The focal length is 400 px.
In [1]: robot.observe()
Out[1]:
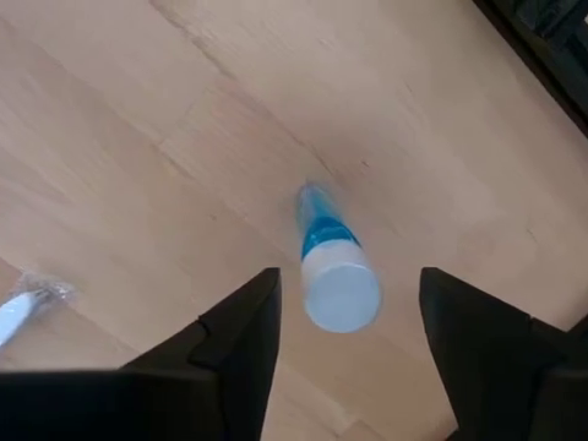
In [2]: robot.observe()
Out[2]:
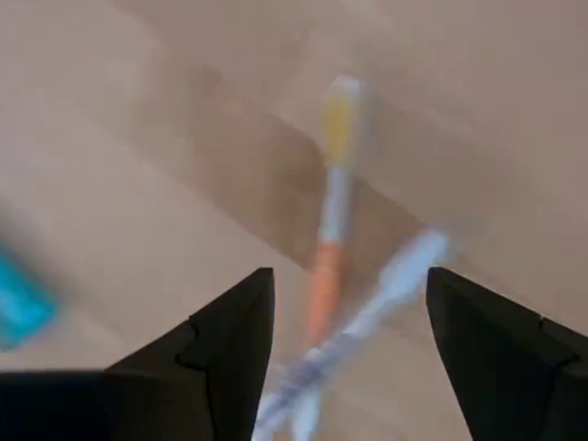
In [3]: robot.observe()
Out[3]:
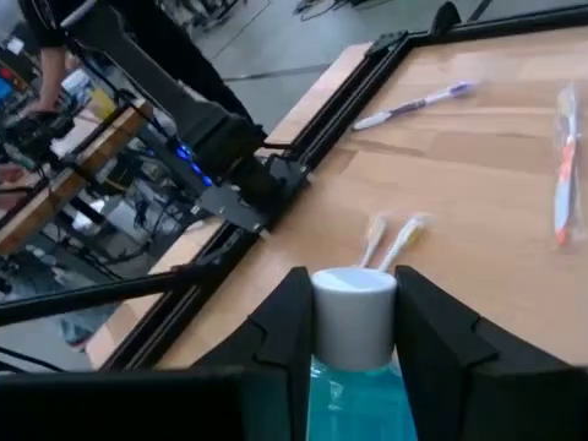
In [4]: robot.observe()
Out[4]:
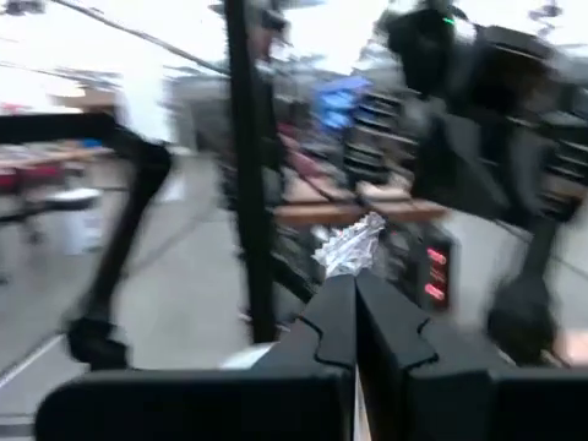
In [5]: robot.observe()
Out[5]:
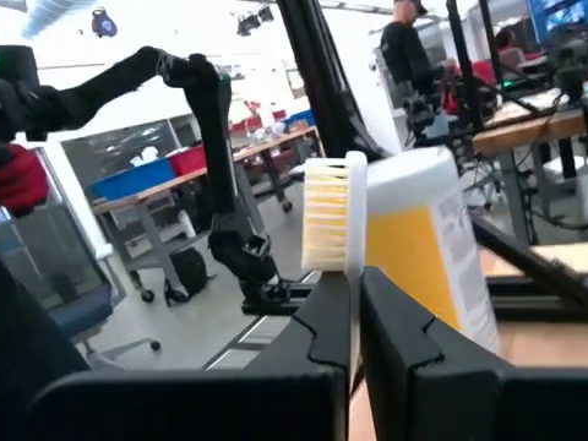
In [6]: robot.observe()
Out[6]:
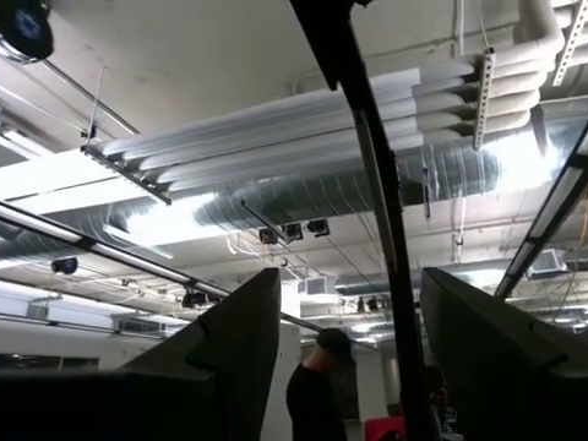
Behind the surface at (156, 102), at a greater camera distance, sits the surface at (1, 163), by 0.53 m.
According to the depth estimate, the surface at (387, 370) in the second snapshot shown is 0.18 m from the camera.
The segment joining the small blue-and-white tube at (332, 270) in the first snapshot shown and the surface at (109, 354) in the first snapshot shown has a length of 0.16 m.
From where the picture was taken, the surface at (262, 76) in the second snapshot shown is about 0.15 m away.
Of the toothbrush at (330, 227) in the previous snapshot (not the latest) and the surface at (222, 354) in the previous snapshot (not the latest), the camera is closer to the toothbrush at (330, 227) in the previous snapshot (not the latest).
